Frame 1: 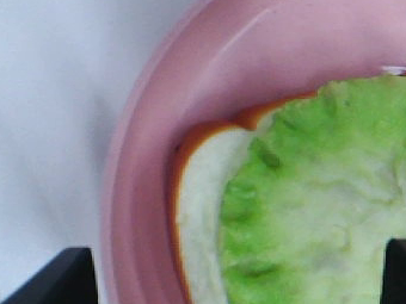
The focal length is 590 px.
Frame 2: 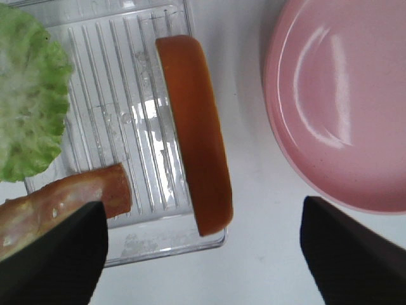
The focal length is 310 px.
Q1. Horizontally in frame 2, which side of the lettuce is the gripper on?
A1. right

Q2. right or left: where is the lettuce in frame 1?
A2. right

